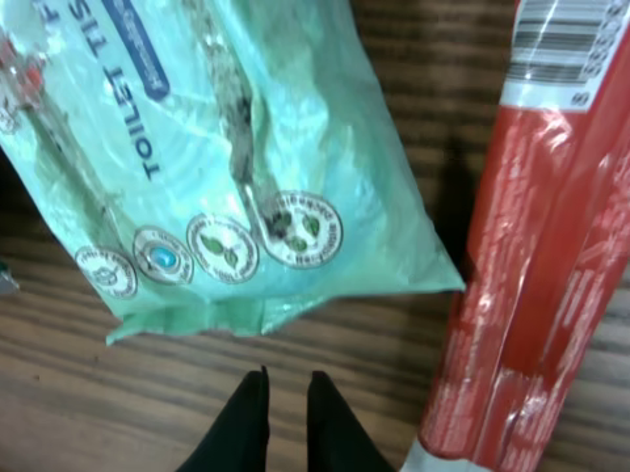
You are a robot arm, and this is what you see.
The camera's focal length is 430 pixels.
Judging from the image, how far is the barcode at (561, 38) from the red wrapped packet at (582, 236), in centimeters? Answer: 3.1 centimeters.
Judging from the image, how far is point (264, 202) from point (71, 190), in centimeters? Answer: 3.8 centimeters.
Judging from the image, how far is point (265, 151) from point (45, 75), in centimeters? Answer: 3.9 centimeters.
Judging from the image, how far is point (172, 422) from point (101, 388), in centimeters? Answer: 3.0 centimeters.
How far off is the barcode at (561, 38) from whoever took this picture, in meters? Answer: 0.060 meters.
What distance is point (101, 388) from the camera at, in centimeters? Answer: 15.5 centimeters.
